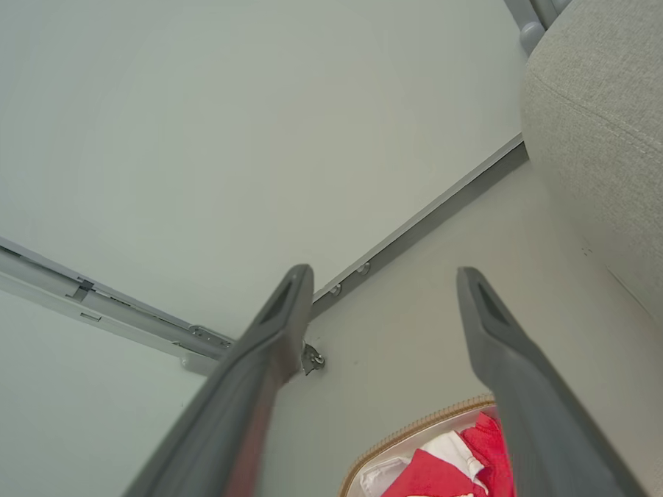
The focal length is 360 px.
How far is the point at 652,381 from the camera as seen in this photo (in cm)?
35.6

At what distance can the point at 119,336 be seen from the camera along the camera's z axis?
739mm

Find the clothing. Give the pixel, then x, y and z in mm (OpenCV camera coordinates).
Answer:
[460,461], at (129, 214, 349)

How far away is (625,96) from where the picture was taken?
20.8cm

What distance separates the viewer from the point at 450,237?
0.724 metres

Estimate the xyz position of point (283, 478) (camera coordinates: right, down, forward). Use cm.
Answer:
(-9.4, 45.7, 72.7)

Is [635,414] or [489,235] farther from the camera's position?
[489,235]

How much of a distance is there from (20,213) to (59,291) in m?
0.156

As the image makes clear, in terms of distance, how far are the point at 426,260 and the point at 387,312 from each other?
0.135 metres

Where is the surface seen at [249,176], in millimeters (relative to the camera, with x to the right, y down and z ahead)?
(-144, -129, 667)

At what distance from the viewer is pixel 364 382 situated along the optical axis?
0.696m

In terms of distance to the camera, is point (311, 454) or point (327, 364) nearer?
point (311, 454)

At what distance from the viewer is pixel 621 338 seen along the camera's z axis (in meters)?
0.401

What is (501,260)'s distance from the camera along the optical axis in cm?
59.8

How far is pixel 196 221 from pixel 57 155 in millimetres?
235

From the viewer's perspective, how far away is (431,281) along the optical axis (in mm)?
698

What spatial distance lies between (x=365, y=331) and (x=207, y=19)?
2.004ft
